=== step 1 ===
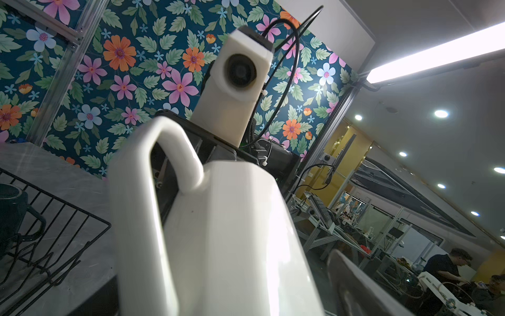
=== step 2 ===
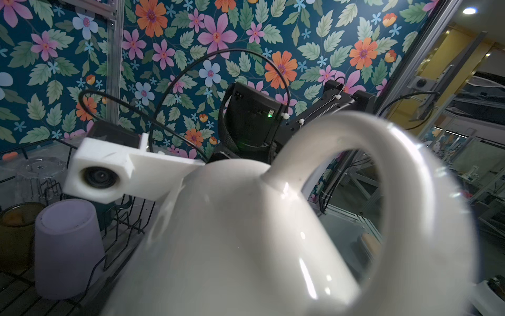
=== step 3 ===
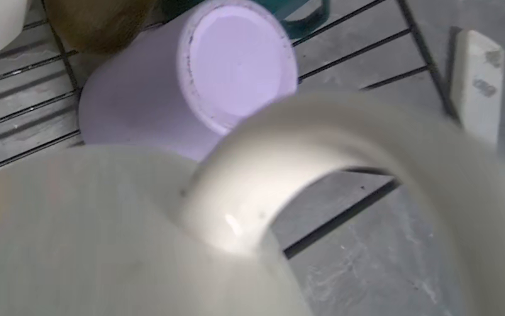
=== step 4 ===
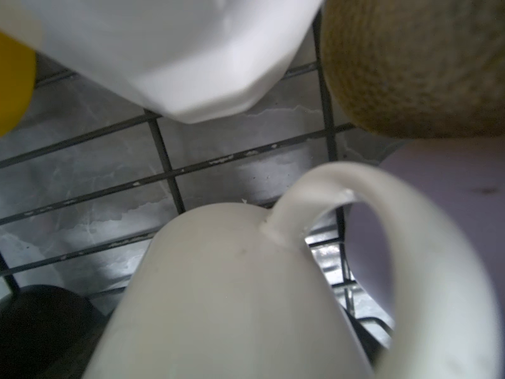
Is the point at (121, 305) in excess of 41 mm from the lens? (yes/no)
Yes
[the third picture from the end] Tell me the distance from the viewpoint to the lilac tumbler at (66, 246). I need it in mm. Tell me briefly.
Maybe 239 mm.
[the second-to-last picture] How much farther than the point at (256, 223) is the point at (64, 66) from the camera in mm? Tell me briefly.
Roughly 219 mm farther from the camera.
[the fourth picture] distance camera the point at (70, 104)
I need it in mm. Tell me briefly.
The point at (70, 104) sits about 106 mm away.
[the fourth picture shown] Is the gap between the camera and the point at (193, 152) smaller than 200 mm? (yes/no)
Yes
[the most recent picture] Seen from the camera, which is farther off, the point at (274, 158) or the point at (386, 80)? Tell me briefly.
Farther: the point at (274, 158)
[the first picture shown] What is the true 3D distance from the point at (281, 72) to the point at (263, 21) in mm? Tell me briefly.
Somewhere around 201 mm.
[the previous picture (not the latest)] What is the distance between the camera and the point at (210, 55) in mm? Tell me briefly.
Maybe 178 mm.
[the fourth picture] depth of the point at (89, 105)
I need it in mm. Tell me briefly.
107 mm.
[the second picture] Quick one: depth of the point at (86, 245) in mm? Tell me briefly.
The camera is 261 mm from the point at (86, 245).
